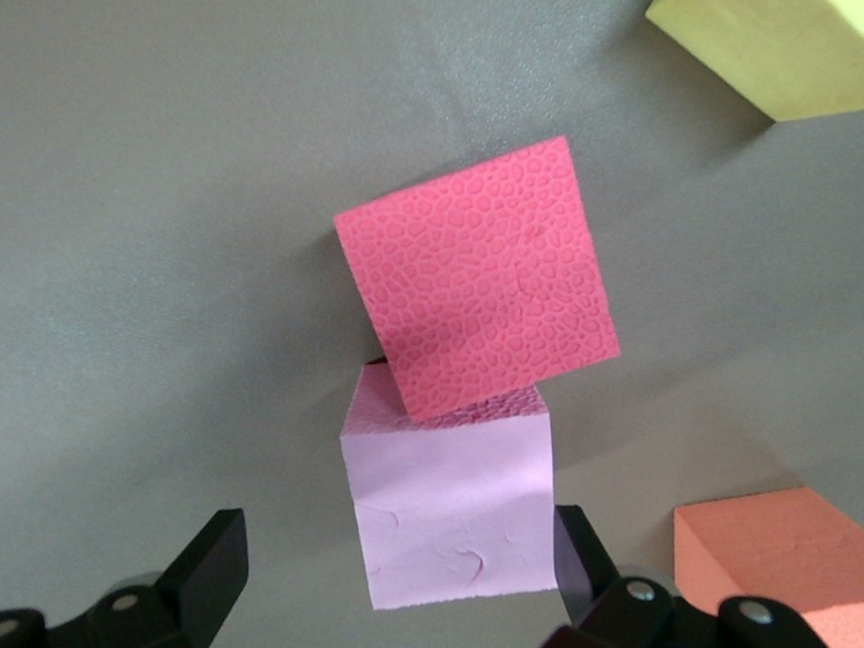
> Suppose you stand behind the camera facing the same way. Which shoulder, right or left, is the pink foam cube at pixel x=780, y=546 closer to?
right
> To pass between the pink block at pixel x=473, y=262 and the pink foam cube at pixel x=780, y=546 without going around either, which side of the pink foam cube at pixel x=780, y=546 should the fingers skim past, left or right?
left
> If the image is covered over from the top downward, is the pink block at pixel x=473, y=262 hidden before the pink foam cube at pixel x=780, y=546?
yes
> If you spun the picture half a turn, which of the pink foam cube at pixel x=780, y=546 or the pink block at pixel x=473, y=262 would sit lower in the frame?
the pink block
